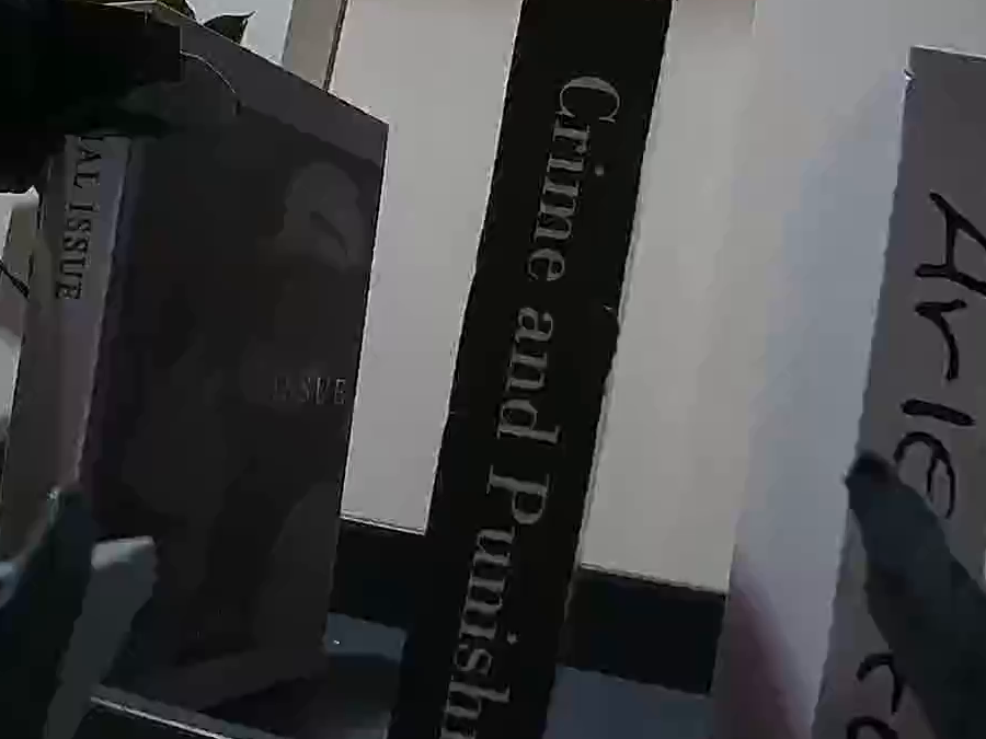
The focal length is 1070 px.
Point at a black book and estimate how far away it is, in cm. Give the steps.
Position in the image: (535, 358)
Edges: (454, 371), (604, 398)
Size in the image = sqrt((604 - 454)^2 + (398 - 371)^2) = 152 px
Actual size ≈ 4.0 cm
Depth = focal length * actual size / size in the image = 1070 * 4.0 / 152 = 28.2 cm
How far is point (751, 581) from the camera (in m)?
0.38
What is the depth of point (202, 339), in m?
0.41
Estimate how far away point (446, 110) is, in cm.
199.1
